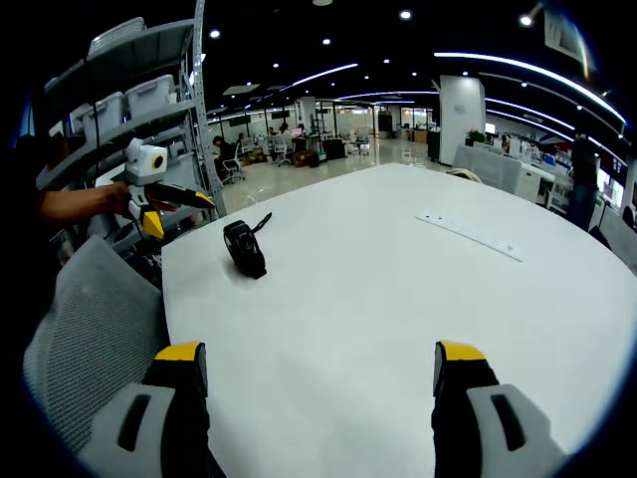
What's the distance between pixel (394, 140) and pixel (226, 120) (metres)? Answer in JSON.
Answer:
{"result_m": 5.323}
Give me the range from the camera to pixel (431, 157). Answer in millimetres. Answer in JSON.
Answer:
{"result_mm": 4801}
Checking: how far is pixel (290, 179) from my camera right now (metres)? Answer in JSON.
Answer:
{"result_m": 3.892}
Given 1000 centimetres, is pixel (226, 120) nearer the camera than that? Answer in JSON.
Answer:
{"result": true}
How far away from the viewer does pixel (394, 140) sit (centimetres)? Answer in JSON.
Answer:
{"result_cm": 568.3}
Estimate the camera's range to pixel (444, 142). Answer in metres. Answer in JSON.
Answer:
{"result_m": 4.325}
